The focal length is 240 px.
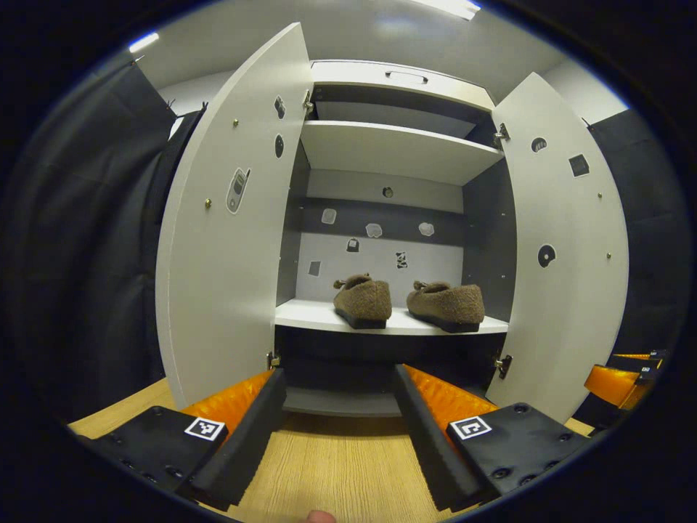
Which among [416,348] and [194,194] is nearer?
[194,194]

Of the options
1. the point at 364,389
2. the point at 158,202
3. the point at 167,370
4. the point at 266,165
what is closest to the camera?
the point at 167,370

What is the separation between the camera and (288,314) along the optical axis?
16.17 inches

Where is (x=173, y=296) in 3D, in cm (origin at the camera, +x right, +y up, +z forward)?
(-12.7, -2.9, 13.3)

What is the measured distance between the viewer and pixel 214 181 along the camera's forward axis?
0.171 metres

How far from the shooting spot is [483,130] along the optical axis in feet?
1.568

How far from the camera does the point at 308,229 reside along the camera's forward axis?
25.89 inches

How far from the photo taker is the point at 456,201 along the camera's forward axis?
2.208 feet

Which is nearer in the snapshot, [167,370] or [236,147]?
[167,370]

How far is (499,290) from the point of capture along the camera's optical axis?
1.554 feet

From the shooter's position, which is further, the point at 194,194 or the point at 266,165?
the point at 266,165

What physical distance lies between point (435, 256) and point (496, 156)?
0.381 metres

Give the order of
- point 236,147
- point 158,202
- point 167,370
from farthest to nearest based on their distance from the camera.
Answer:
1. point 158,202
2. point 236,147
3. point 167,370

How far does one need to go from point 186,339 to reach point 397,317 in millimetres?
404

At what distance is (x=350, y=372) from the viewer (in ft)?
1.953

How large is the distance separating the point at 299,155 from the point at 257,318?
425 mm

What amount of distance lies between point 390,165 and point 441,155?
15.6 centimetres

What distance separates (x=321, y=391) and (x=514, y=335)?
461 millimetres

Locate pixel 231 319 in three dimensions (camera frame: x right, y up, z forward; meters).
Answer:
(-0.130, -0.073, 0.229)

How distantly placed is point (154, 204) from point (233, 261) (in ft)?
2.802

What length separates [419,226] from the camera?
673 mm

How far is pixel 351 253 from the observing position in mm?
667

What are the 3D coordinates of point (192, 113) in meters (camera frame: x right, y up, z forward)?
(-0.791, 0.876, 0.751)
